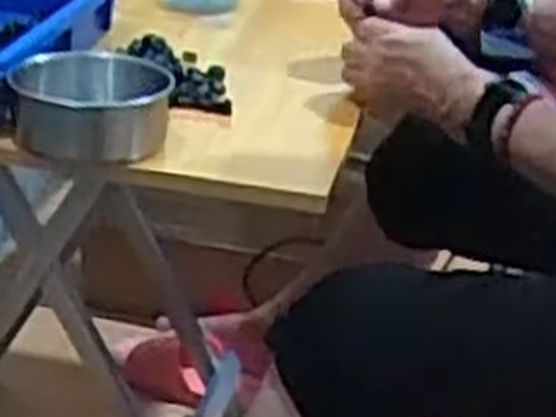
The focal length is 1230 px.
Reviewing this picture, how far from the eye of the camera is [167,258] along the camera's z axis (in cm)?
158.3

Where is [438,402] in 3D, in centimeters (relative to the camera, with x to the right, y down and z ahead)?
(12.8, 15.7, 101.3)

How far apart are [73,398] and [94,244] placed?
203 millimetres

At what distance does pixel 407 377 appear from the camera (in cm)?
100.0

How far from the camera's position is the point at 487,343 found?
1.00m

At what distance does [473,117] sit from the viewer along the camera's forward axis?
109.7 centimetres

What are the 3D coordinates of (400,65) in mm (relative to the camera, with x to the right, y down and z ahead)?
(100, -119, 1067)

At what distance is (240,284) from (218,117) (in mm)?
612

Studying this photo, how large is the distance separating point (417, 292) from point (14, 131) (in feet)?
1.10

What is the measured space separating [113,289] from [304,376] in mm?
694

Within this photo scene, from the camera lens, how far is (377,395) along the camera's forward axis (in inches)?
39.03

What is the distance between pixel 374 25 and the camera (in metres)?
1.08

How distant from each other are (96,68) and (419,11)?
1.135ft

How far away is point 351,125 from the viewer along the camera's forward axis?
3.621 ft

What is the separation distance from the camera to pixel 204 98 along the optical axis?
1083 mm

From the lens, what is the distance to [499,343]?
1001 millimetres

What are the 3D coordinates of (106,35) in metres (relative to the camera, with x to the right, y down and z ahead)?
(-0.158, -0.160, 1.141)
